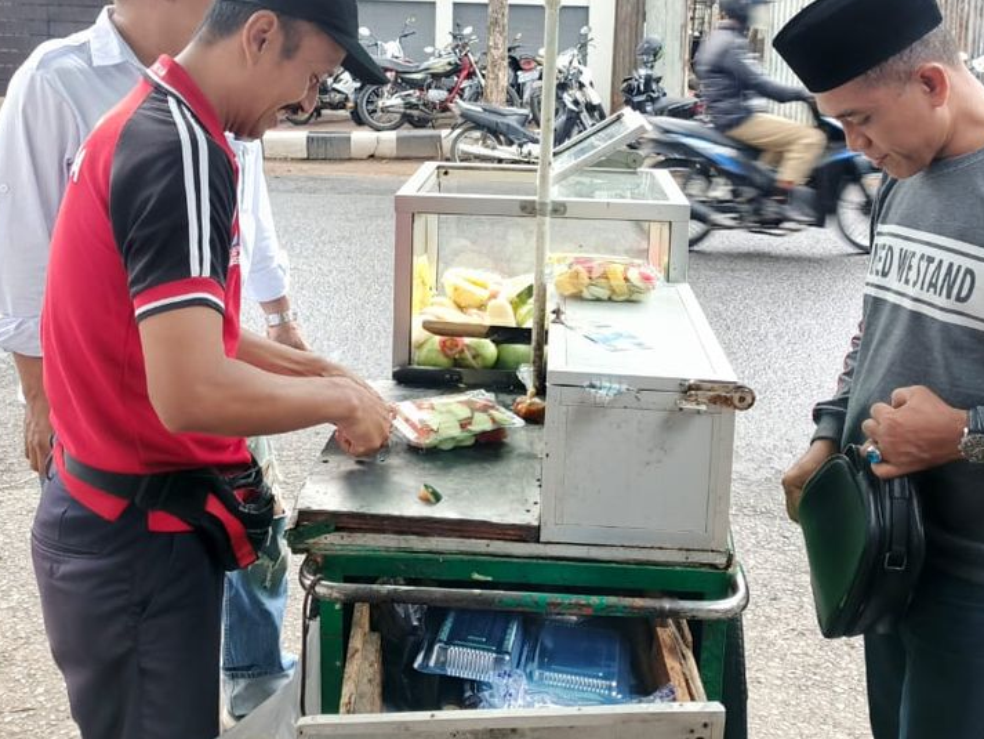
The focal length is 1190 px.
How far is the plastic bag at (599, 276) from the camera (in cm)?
240.8
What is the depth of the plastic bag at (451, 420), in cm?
220.3
